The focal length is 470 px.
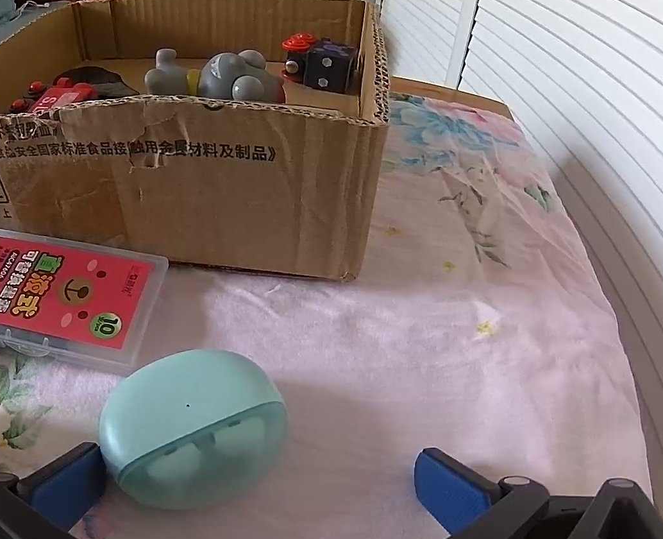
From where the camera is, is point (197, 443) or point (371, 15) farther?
point (371, 15)

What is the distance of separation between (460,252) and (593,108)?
0.30 m

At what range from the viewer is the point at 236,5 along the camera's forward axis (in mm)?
332

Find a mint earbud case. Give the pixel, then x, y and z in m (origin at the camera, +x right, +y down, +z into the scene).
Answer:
(193,427), at (-0.035, 0.040, 0.114)

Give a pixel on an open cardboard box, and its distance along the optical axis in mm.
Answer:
[149, 170], 162 mm

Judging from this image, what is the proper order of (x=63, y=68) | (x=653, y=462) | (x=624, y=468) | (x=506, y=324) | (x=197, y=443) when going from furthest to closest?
(x=63, y=68) > (x=653, y=462) > (x=506, y=324) > (x=624, y=468) > (x=197, y=443)

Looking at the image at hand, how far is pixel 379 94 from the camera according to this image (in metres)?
0.17

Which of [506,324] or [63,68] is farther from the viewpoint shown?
[63,68]

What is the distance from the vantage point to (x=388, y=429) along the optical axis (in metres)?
0.16

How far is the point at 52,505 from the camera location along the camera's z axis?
82 millimetres

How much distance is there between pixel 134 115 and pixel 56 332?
83mm

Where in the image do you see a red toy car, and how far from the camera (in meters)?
(54,95), 0.226 meters

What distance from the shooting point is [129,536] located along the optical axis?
118mm

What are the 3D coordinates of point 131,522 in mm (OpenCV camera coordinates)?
(-59, 76, 121)

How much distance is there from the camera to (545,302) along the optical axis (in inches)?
8.20

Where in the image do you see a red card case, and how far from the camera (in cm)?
(61,298), 16.2 cm

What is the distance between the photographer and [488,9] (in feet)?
1.94

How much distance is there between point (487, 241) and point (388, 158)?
0.274 feet

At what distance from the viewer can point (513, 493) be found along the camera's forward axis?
0.08 m

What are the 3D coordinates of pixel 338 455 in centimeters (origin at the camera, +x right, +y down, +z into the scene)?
(0.3, 6.0, 14.8)

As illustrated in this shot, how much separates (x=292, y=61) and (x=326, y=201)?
0.18 metres

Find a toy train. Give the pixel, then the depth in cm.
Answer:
(319,60), 30.4 cm
